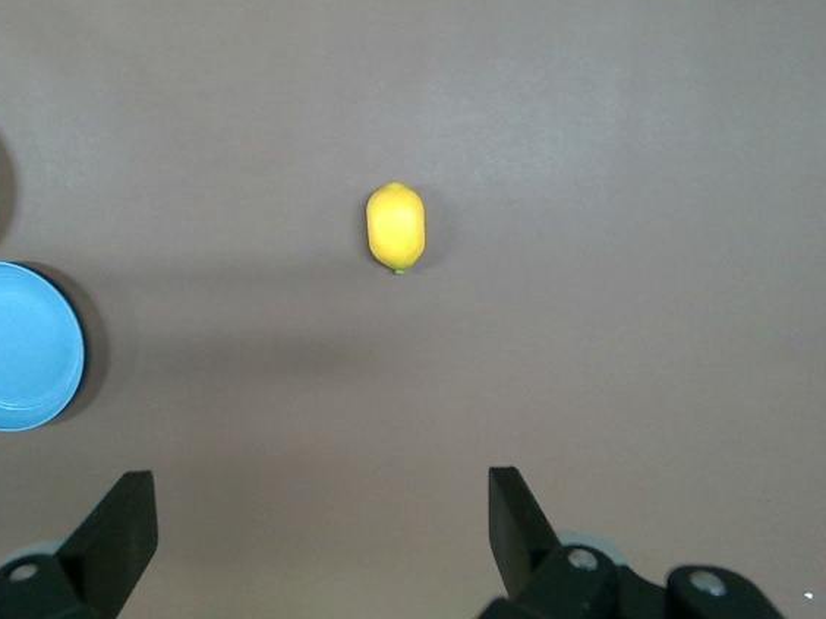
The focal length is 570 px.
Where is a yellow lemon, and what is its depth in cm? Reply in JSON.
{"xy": [396, 227], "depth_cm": 55.0}
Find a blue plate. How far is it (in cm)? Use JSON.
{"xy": [2, 346], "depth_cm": 64.8}
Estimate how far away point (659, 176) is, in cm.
57.0
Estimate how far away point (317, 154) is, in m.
0.598
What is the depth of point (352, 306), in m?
0.616
